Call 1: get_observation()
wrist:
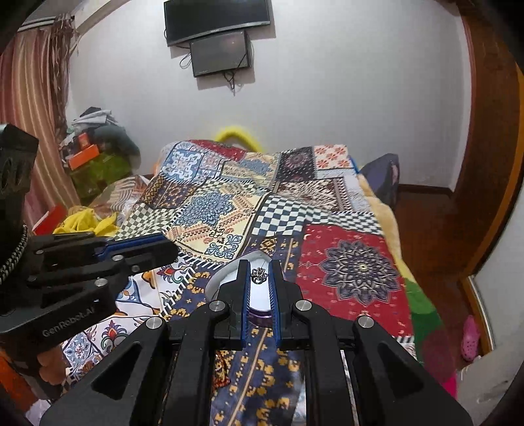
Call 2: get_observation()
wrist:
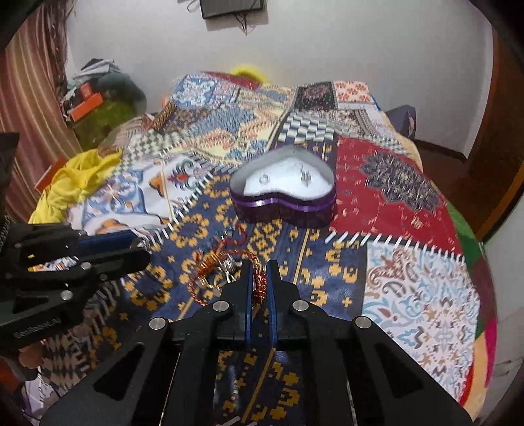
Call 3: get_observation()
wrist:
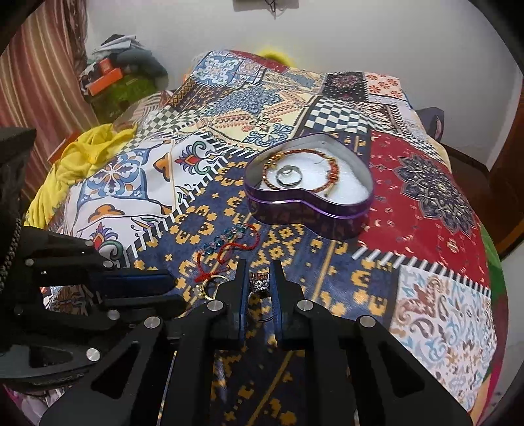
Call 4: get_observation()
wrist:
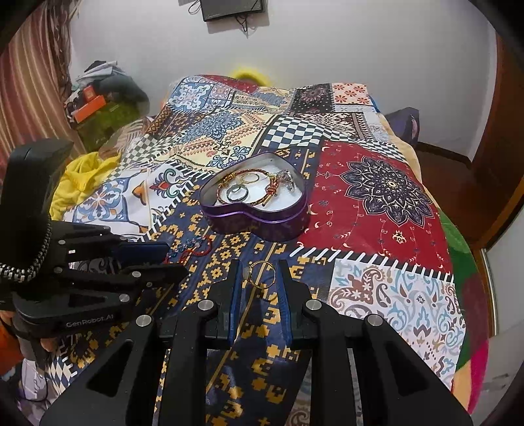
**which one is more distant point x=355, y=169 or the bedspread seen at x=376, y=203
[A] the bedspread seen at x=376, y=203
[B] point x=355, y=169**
B

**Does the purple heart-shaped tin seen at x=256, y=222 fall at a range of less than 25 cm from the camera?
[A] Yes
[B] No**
A

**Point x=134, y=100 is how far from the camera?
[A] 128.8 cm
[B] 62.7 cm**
A

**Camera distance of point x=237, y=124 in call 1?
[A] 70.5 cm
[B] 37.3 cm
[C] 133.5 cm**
C

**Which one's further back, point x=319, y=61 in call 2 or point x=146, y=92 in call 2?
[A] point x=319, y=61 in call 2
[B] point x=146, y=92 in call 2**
B

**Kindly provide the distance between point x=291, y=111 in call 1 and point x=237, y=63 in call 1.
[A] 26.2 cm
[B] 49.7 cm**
B

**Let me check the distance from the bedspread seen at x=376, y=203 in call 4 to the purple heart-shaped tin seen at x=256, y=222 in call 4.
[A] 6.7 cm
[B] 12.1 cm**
B

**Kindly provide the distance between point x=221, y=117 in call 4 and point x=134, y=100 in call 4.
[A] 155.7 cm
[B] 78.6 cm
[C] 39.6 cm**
A

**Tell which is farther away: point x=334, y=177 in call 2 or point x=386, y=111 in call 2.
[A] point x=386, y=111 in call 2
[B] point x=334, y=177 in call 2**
A

